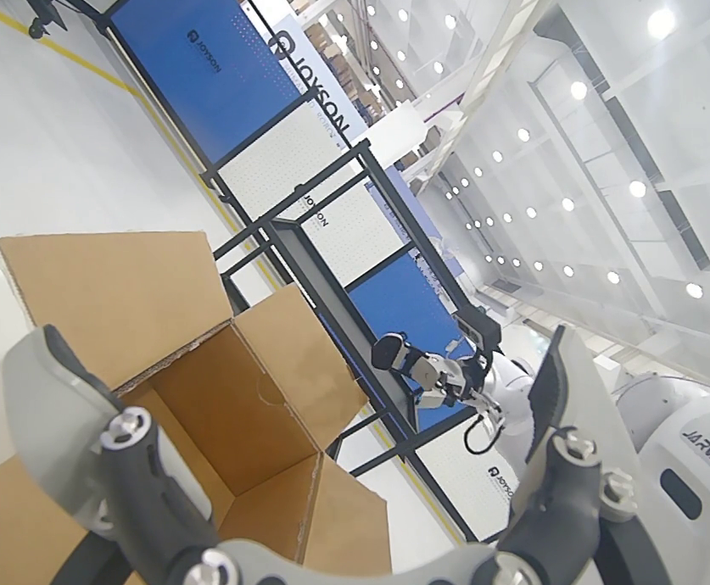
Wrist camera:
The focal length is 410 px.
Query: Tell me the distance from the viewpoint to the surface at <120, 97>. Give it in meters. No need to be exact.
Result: 2.78
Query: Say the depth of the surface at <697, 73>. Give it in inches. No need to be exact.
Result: 156
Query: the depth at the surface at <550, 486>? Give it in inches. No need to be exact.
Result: 3
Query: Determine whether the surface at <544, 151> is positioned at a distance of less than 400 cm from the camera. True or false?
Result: False.
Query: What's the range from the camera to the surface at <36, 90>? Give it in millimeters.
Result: 1906
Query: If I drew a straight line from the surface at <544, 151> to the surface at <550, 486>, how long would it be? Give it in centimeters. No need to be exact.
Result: 695
